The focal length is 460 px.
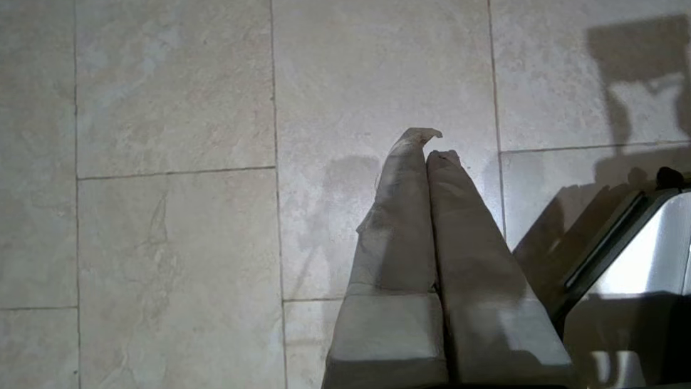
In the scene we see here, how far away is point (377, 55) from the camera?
71.2 cm

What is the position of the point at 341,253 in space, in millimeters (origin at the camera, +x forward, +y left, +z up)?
(719, 5, -89)

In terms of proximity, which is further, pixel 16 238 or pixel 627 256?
pixel 16 238

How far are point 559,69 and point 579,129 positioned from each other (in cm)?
9.4

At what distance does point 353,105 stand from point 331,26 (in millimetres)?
132

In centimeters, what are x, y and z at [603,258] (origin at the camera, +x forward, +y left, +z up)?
(42.5, -24.5, -6.1)

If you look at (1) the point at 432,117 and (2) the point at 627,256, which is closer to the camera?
(2) the point at 627,256

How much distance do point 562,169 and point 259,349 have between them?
0.53 metres

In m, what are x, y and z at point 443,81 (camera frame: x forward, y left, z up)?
(0.693, -0.148, 0.171)

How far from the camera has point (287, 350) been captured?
730mm

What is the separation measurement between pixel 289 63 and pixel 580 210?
1.623 ft

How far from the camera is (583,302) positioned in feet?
1.40

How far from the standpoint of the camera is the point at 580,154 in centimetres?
65.5

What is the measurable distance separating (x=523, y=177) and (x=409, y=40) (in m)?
0.27

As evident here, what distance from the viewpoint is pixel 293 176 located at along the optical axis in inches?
28.80

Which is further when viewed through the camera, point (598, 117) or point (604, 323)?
point (598, 117)

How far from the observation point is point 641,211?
16.48 inches

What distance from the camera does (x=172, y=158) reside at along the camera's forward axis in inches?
30.27

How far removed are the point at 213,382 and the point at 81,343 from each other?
230 millimetres

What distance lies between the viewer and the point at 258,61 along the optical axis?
745 mm

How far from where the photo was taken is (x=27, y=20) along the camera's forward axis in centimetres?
81.8
